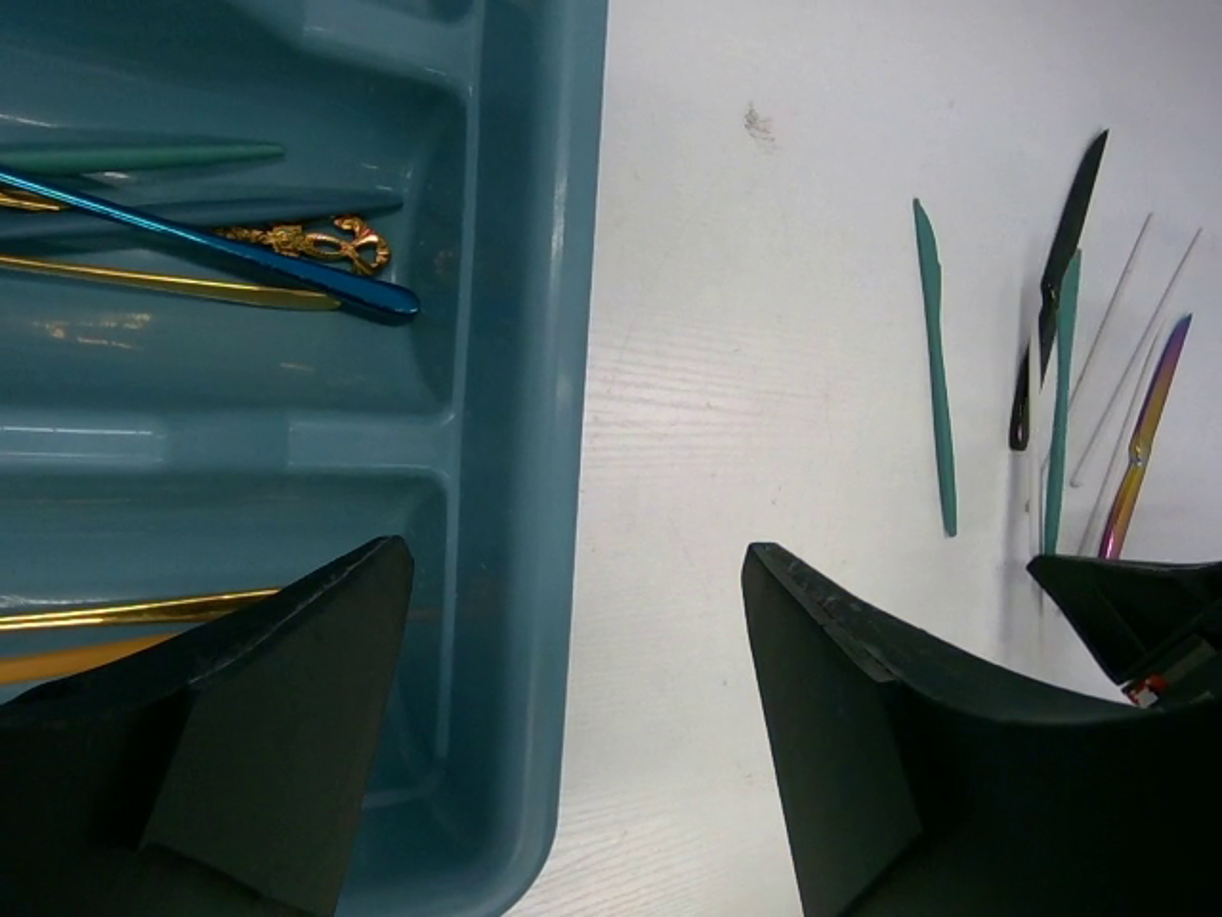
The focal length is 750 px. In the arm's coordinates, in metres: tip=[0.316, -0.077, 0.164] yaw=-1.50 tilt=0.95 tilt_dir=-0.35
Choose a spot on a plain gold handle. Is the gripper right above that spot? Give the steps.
Plain gold handle: pixel (115, 616)
Spot straight below the gripper: (425, 509)
Offset right in the image ≈ -0.088 m
Offset up in the image ≈ -0.034 m
Image right, in the arm's axes = (cos(yaw), sin(yaw)) = (cos(-1.50), sin(-1.50)) = (0.071, -0.997)
Image up, in the arm's axes = (-sin(yaw), cos(yaw)) = (0.997, 0.071)
Move = offset right · image right + offset up · image up = -0.088 · (0.071, -0.997) + (-0.034) · (0.997, 0.071) = (-0.040, 0.085) m
New position = tip + move = (0.316, -0.077) + (-0.040, 0.085) = (0.276, 0.008) m
Distance to move = √((-0.040)² + 0.085²) = 0.094 m
Lined up (within 0.02 m)? 0.094 ≥ 0.02, so no
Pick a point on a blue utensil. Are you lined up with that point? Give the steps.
Blue utensil: pixel (210, 239)
Spot straight below the gripper: (425, 509)
Offset right in the image ≈ -0.060 m
Offset up in the image ≈ 0.082 m
Image right, in the arm's axes = (cos(yaw), sin(yaw)) = (cos(-1.50), sin(-1.50)) = (0.071, -0.997)
Image up, in the arm's axes = (-sin(yaw), cos(yaw)) = (0.997, 0.071)
Move = offset right · image right + offset up · image up = -0.060 · (0.071, -0.997) + 0.082 · (0.997, 0.071) = (0.077, 0.066) m
New position = tip + move = (0.316, -0.077) + (0.077, 0.066) = (0.393, -0.011) m
Distance to move = √(0.077² + 0.066²) = 0.101 m
Lined up (within 0.02 m)? 0.101 ≥ 0.02, so no
